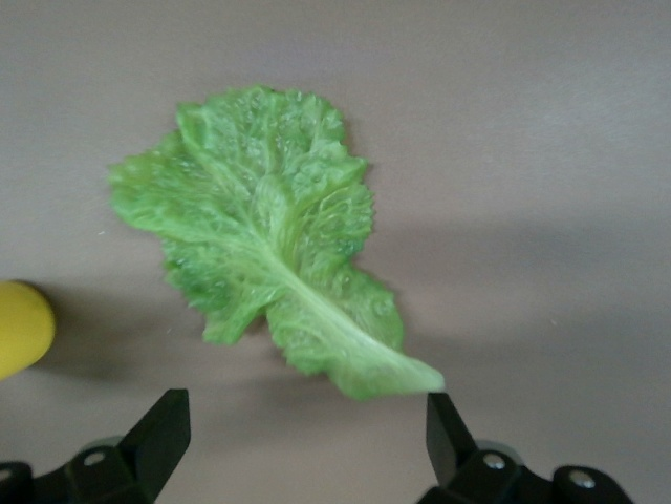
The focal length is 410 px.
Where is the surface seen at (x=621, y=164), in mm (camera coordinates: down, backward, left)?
(-45, -202, -142)

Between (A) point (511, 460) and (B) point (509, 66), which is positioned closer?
(A) point (511, 460)

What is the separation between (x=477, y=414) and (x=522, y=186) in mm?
122

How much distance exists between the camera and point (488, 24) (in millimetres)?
195

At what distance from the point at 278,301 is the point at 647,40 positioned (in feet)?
0.715

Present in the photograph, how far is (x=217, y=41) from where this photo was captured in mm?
197

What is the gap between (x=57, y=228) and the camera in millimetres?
209

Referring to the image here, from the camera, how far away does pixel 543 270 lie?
20.8cm

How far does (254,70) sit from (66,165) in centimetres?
10.7

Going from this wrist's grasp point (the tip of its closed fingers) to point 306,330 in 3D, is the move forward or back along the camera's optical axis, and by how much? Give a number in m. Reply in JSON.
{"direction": "forward", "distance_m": 0.026}

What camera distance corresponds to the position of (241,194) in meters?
0.190

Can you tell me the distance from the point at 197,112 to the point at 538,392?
22.5 centimetres

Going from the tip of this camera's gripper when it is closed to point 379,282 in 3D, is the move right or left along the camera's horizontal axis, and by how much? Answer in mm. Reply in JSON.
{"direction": "right", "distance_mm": 32}

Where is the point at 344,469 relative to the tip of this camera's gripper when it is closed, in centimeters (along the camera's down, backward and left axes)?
(5.9, -5.8, -1.4)

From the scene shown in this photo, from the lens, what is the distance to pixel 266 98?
0.194 meters

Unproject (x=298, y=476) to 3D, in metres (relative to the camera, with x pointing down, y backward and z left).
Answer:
(0.123, -0.223, 0.022)

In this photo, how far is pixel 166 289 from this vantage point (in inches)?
8.32

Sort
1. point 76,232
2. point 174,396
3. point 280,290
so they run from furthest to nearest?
1. point 76,232
2. point 280,290
3. point 174,396

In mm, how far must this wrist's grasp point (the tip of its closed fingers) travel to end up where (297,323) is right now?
39

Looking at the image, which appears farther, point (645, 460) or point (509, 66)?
point (645, 460)

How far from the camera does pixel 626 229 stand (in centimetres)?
20.5

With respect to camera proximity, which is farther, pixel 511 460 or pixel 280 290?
pixel 280 290

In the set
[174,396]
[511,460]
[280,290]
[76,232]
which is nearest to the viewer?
[511,460]

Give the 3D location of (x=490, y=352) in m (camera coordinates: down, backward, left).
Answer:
(0.052, -0.214, -0.080)

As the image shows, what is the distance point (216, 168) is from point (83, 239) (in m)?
0.084

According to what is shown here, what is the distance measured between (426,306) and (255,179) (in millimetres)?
107

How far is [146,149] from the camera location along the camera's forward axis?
203 millimetres
